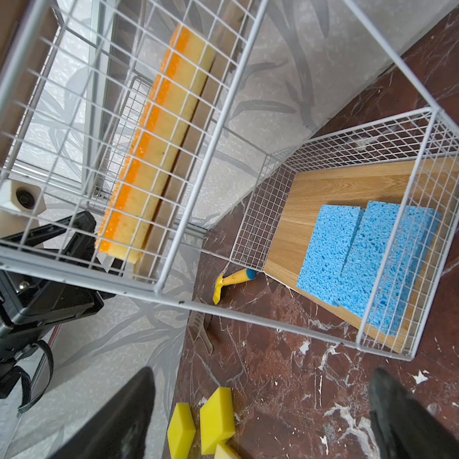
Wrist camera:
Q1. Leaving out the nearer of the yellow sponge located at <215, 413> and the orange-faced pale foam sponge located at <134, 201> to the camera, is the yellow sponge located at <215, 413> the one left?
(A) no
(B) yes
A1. (B)

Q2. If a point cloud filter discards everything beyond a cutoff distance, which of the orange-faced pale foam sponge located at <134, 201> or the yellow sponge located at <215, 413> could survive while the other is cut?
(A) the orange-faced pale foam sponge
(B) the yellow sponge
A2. (A)

